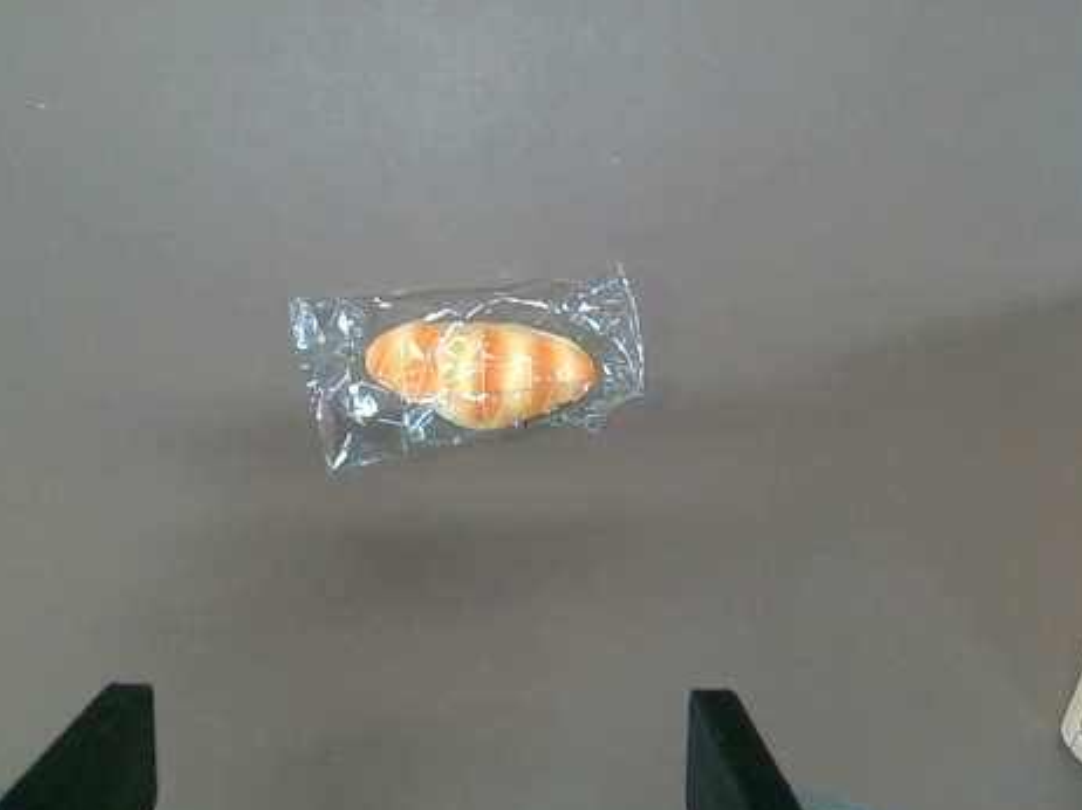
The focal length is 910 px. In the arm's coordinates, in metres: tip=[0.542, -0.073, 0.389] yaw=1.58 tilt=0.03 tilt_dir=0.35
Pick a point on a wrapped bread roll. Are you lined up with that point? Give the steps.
Wrapped bread roll: pixel (481, 371)
Where the gripper would land: (449, 336)
Offset right in the image ≈ 0.018 m
Offset up in the image ≈ -0.018 m
Image right, in the arm's axes = (cos(yaw), sin(yaw)) = (cos(1.58), sin(1.58)) = (-0.009, 1.000)
Image up, in the arm's axes = (-sin(yaw), cos(yaw)) = (-1.000, -0.009)
Move = offset right · image right + offset up · image up = 0.018 · (-0.009, 1.000) + (-0.018) · (-1.000, -0.009) = (0.018, 0.018) m
Goal = tip + move = (0.542, -0.073) + (0.018, 0.018) = (0.560, -0.055) m
Length of the move = √(0.018² + 0.018²) = 0.025 m
Lined up (within 0.02 m)? 0.025 ≥ 0.02, so no
